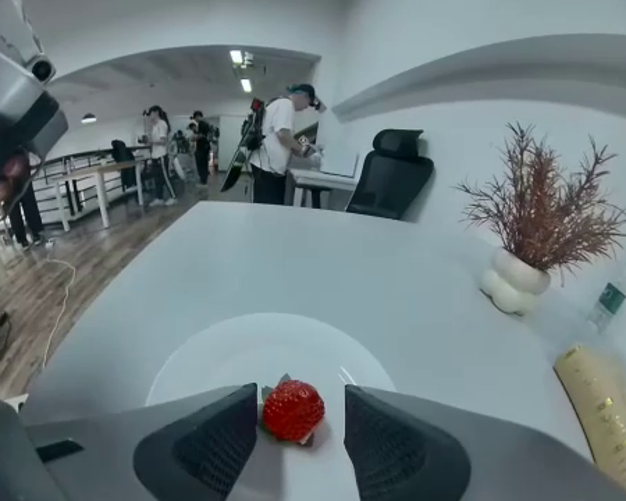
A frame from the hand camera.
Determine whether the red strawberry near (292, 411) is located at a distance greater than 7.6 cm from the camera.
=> Yes.
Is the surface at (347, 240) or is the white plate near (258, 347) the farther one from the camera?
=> The surface at (347, 240) is further away.
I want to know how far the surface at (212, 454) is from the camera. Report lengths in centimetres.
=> Roughly 5.4 cm from the viewpoint.
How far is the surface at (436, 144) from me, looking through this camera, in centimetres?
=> The camera is 100.0 cm from the surface at (436, 144).
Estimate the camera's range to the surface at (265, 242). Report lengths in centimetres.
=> I'd say 33.1 cm.
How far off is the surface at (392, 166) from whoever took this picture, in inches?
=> 47.1 in, roughly.
